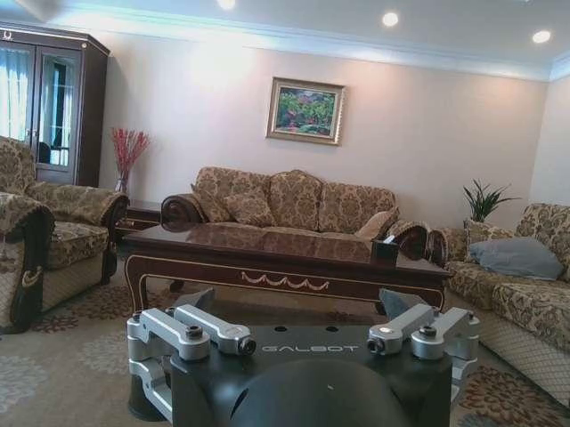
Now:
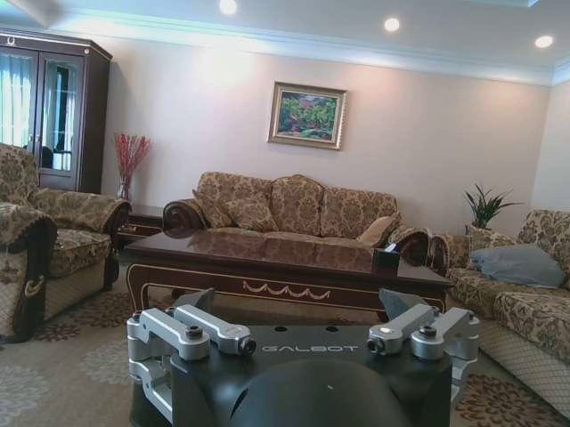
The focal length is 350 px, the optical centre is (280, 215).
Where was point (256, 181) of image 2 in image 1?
[255, 176]
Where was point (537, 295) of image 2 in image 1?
[535, 286]
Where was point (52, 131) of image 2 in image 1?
[50, 126]
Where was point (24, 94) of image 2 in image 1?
[21, 89]
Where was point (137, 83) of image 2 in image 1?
[135, 78]
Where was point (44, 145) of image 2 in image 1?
[41, 140]
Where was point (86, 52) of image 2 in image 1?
[84, 46]
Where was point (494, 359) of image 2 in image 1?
[493, 351]
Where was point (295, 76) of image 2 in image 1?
[293, 71]
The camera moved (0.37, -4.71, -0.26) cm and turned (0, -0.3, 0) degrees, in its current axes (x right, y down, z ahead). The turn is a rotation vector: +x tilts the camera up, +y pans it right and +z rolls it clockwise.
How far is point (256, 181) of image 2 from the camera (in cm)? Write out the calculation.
In image 1: (255, 176)
Lens distortion: small
With the camera's turn undone = (255, 176) rotated by (0, 0.3, 0) degrees = (257, 176)
Parallax in y = 176 - 181 = -5 px, too small to triangulate
Depth by eye ~ 357.0 cm
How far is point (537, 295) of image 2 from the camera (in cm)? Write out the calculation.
In image 1: (535, 286)
Lens distortion: small
With the camera's turn undone = (535, 286) rotated by (0, 0.3, 0) degrees = (538, 286)
Parallax in y = 286 - 295 = -9 px, too small to triangulate
Depth by eye ~ 189.5 cm
